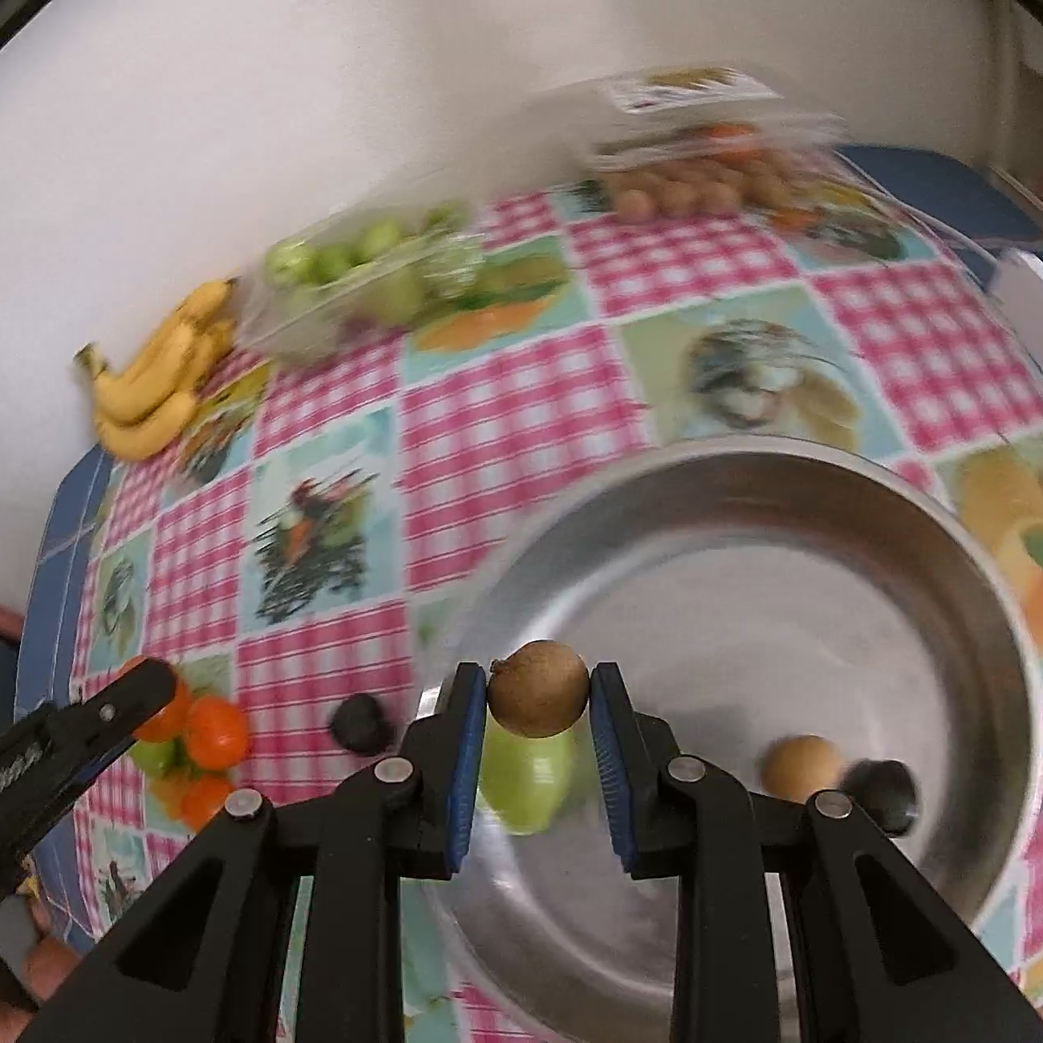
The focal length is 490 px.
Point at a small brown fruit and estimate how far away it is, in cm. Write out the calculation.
Location: (539, 688)
Edges: (538, 640), (538, 738)
Apparent span = 738 - 640 = 98 px
Actual span ≈ 2.5 cm
Distance = focal length · actual span / apparent span = 490 · 2.5 / 98 = 12.5 cm
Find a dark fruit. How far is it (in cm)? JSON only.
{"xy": [884, 791], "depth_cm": 11.6}
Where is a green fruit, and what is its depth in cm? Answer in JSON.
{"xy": [523, 783], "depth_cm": 14.5}
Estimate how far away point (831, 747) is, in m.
0.130
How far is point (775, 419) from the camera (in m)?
0.197
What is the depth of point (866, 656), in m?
0.150
